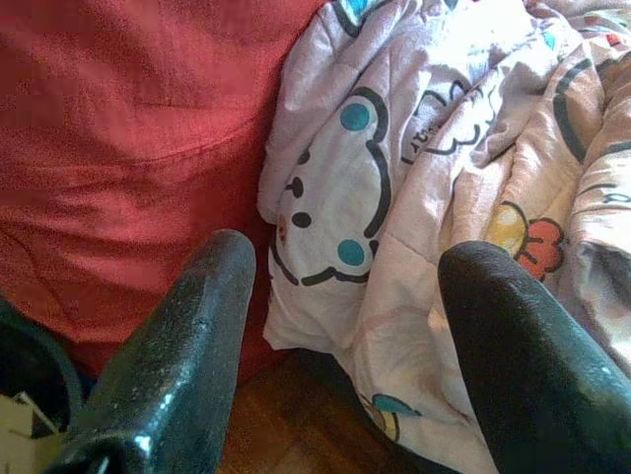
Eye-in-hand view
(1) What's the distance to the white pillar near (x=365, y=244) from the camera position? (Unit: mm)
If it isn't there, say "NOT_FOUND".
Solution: NOT_FOUND
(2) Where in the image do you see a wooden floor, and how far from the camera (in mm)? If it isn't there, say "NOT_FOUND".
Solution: (x=285, y=434), 630 mm
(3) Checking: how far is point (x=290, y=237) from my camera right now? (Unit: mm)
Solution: 427 mm
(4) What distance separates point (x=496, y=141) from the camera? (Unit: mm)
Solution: 373 mm
